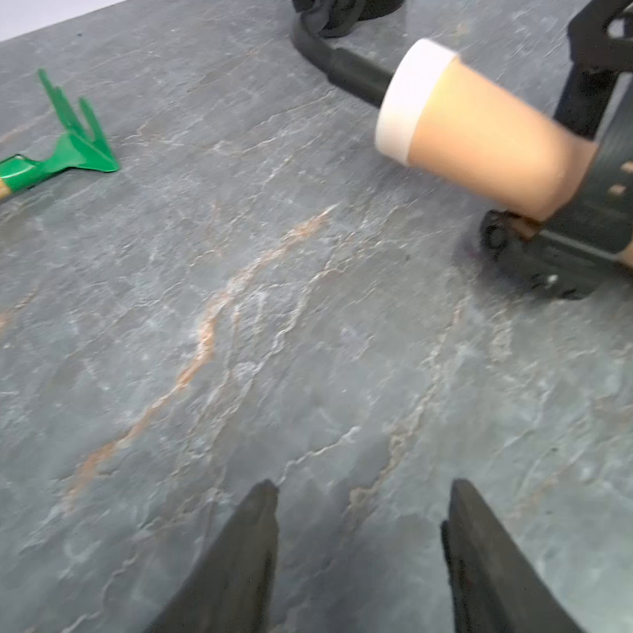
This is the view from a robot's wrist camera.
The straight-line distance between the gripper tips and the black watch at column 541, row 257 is 11.0cm.
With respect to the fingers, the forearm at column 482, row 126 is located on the right.
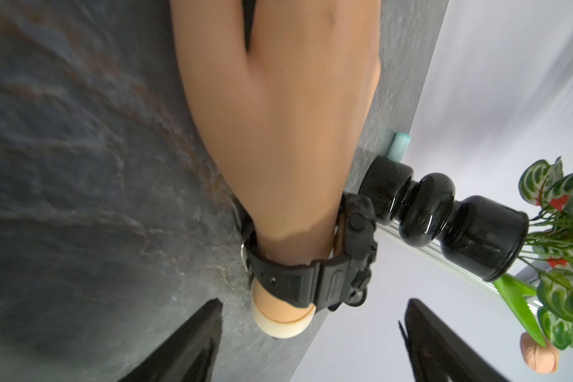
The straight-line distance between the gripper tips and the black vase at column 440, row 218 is 24.6cm.
